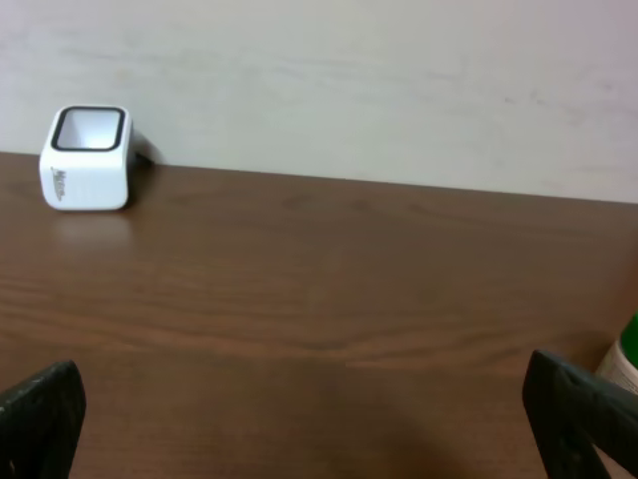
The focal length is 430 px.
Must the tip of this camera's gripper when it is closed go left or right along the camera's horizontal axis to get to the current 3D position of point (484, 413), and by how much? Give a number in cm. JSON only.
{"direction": "right", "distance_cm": 11.8}

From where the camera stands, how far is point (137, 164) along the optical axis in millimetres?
595

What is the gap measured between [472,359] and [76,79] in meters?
0.56

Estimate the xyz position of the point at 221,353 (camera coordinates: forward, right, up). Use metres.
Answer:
(0.321, -0.073, -0.085)

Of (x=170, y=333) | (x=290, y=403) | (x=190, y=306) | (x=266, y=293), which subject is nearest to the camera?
(x=290, y=403)

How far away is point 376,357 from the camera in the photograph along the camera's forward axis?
335 millimetres

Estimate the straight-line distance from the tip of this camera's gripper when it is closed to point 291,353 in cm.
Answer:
24.0

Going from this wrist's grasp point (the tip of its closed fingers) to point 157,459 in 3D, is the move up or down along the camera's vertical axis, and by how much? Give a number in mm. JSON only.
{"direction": "down", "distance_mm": 93}

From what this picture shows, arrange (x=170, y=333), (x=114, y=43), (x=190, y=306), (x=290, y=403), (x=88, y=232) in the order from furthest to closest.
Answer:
(x=114, y=43)
(x=88, y=232)
(x=190, y=306)
(x=170, y=333)
(x=290, y=403)

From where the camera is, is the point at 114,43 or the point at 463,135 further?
the point at 463,135

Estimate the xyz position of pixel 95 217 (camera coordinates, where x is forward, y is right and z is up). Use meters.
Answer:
(0.464, -0.248, 0.024)

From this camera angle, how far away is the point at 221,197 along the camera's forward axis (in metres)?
0.53

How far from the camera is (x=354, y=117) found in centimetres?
57.7

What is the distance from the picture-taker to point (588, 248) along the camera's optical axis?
1.730ft

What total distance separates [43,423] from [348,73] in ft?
1.76

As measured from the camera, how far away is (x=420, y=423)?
28.8 cm

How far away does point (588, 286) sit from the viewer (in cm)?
45.3

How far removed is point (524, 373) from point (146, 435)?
0.28 metres

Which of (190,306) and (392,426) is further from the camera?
(190,306)

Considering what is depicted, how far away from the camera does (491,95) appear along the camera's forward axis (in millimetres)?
573

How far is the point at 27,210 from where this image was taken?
18.15 inches

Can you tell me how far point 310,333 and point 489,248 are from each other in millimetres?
261

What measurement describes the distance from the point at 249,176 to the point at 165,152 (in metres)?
0.12

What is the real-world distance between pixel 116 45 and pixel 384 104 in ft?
1.14

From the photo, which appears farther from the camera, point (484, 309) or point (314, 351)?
point (484, 309)

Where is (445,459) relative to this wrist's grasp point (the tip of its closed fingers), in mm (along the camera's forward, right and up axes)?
(174, 83, -101)

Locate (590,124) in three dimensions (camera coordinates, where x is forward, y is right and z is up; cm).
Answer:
(59.9, 36.9, 15.7)
